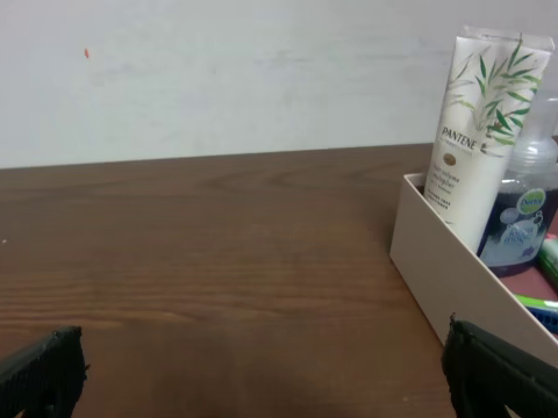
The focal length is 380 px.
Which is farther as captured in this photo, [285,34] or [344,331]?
[285,34]

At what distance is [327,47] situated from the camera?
1.773ft

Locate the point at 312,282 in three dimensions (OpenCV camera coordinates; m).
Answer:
(0.031, 0.069, 0.357)

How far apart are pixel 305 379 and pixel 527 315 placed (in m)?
0.147

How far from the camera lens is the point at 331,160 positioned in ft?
1.933

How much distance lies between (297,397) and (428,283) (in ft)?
0.452

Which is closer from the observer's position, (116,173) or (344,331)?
(344,331)

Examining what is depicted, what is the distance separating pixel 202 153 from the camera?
60.6 cm

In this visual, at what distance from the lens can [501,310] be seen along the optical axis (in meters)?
0.219

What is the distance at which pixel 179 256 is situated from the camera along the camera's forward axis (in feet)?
1.284

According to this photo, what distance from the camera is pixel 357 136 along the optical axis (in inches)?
24.42

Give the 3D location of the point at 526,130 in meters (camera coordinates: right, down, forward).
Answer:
(0.190, -0.060, 0.301)

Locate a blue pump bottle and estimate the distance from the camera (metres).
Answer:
(523,207), 0.315 metres

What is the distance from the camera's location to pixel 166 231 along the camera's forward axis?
429mm

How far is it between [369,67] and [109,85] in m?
0.380

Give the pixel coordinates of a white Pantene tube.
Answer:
(483, 130)

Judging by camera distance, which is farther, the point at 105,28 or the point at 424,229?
the point at 105,28

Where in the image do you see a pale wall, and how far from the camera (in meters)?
[173, 70], 0.532 meters

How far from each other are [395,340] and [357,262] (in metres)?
0.096

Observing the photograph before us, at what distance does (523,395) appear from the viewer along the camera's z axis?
0.208ft
